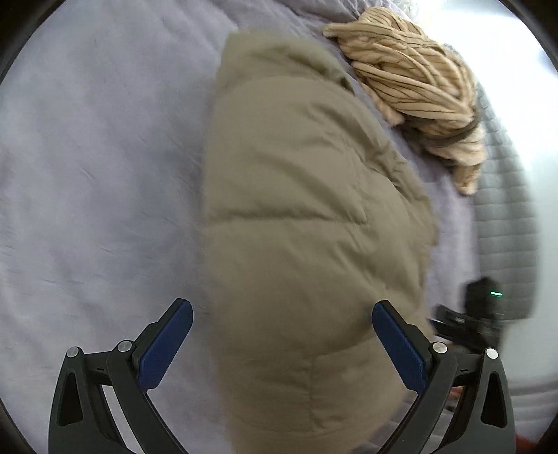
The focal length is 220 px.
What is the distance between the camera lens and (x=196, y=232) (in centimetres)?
16.5

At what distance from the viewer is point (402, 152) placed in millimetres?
420

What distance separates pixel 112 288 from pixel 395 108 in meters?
0.557

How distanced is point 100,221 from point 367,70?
0.514m

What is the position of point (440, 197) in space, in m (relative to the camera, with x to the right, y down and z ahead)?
(0.479, -0.121, 0.506)

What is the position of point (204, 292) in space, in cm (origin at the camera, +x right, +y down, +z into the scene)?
(-6.2, 4.4, 16.6)

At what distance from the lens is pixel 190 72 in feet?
0.512

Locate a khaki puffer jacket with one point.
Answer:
(299, 217)

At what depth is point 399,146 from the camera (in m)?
0.414

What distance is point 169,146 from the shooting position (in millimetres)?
151

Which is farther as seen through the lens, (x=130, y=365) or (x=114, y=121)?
(x=114, y=121)

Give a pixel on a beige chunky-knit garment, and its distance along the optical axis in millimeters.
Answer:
(414,87), 293 millimeters

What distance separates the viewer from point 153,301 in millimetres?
141

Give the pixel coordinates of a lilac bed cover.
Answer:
(97, 167)

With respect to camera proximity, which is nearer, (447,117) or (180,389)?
(180,389)

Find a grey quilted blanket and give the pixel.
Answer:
(505, 217)

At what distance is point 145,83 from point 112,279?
0.568 feet

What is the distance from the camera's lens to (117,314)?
122 mm

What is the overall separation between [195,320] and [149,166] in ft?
0.428

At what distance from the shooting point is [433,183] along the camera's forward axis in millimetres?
505

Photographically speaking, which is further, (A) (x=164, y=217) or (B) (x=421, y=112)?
(B) (x=421, y=112)
